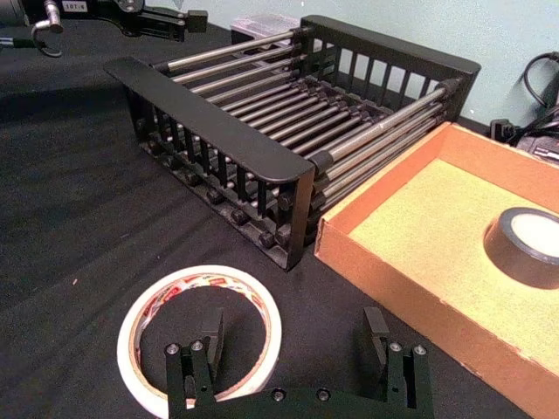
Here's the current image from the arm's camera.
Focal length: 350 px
Quick one: depth of the white tape near (x=205, y=278)?
(1) 61.6 in
(2) 17.1 in
(3) 32.5 in
(4) 9.0 in
Answer: 4
Length of the straight line joining the white tape near (x=205, y=278) and the surface at (x=298, y=44)?
(1) 12.7 in
(2) 25.4 in
(3) 101.8 in
(4) 50.8 in
Answer: 1
In this picture, how far from the camera is the surface at (x=155, y=298)?
(1) 36.9 in
(2) 8.4 in
(3) 4.0 in
(4) 17.6 in
Answer: 2
The surface at (x=504, y=62) or the surface at (x=121, y=165): which one is nearer the camera?
(1) the surface at (x=121, y=165)
(2) the surface at (x=504, y=62)
Answer: 1
